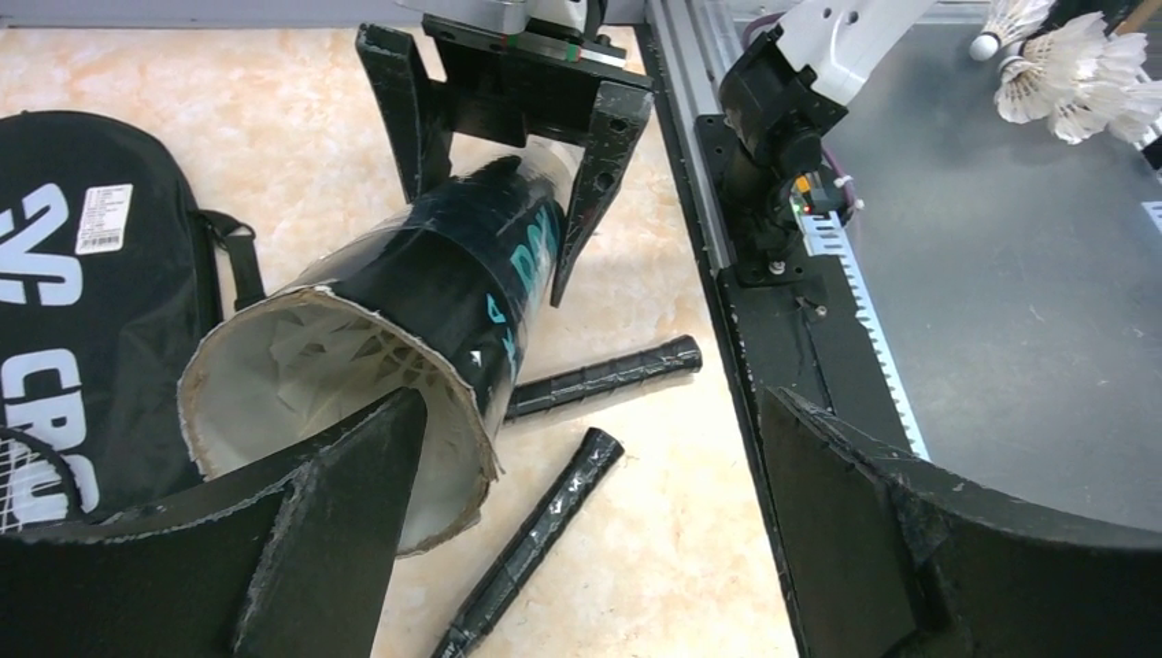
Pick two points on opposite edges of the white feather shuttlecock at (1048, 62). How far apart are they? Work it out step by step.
True size ≈ 8.2 cm
Opposite edges: (1032, 38), (1073, 97)
Size in pixels = sqrt((1073 - 1032)^2 + (97 - 38)^2) = 72 px
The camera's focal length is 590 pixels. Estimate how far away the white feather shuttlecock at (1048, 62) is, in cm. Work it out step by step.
Distance = focal length * true size / size in pixels = 590 * 8.2 / 72 = 67.2 cm
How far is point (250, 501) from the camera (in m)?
0.078
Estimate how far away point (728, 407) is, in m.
0.465
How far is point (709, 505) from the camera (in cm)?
42.8
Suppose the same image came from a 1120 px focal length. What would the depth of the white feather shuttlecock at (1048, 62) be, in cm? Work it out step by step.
Distance = focal length * true size / size in pixels = 1120 * 8.2 / 72 = 127.6 cm
